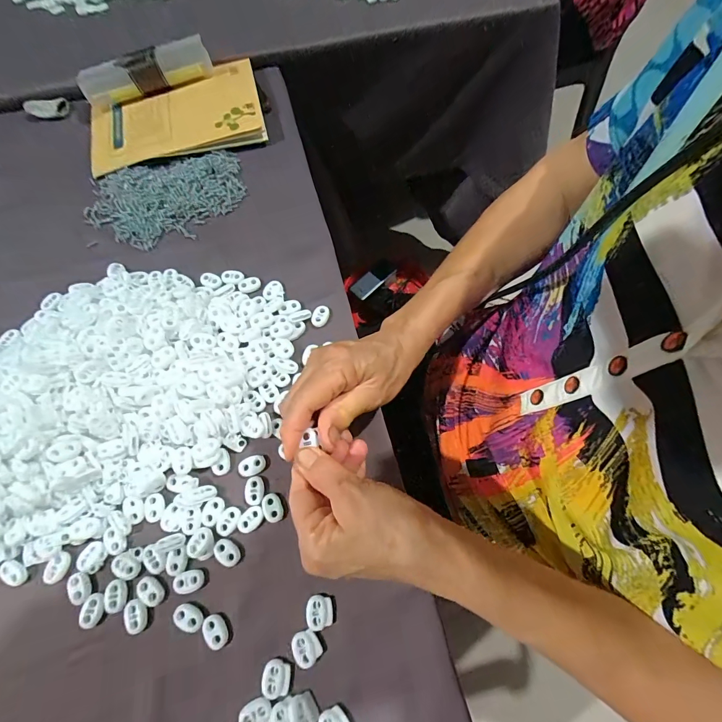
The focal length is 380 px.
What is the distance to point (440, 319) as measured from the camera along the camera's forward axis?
12.14 inches

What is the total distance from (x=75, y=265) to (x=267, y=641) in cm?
40.5

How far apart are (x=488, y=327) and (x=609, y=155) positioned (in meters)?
0.154

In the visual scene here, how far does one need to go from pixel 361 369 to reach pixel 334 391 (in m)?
0.025

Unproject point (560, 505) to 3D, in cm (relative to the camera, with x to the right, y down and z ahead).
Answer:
(13.5, 9.8, 25.4)

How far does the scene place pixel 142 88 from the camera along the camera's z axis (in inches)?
18.31

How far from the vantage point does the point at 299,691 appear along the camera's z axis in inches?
10.33

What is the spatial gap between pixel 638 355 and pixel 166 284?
15.47 inches

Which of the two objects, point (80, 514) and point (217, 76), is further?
point (217, 76)

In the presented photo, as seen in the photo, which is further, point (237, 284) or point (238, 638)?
point (237, 284)

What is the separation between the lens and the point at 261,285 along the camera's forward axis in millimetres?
382

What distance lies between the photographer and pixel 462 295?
316mm

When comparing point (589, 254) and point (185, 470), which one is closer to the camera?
point (589, 254)

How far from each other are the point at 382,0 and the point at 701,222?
1.923ft

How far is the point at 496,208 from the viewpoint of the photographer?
340 millimetres

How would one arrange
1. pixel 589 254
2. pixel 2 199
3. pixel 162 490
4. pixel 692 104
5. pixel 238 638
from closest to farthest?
1. pixel 692 104
2. pixel 589 254
3. pixel 238 638
4. pixel 162 490
5. pixel 2 199

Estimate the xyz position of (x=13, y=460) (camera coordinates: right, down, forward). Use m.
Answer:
(-0.268, 0.077, 0.290)

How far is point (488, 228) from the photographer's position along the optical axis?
0.334 metres

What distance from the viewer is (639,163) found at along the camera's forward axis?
240mm

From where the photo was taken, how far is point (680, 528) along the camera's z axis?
17.7 cm

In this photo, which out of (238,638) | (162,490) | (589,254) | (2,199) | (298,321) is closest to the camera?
(589,254)

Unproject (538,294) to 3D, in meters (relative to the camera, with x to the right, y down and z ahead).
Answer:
(0.147, -0.055, 0.313)

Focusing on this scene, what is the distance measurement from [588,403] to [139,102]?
596 millimetres
